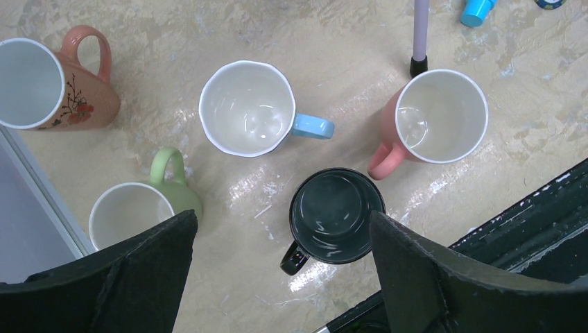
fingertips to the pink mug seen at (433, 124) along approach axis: 7.6 in
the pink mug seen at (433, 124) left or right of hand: right
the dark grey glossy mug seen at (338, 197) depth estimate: 13.7 in
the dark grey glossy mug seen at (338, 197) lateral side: right
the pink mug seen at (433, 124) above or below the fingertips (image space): above
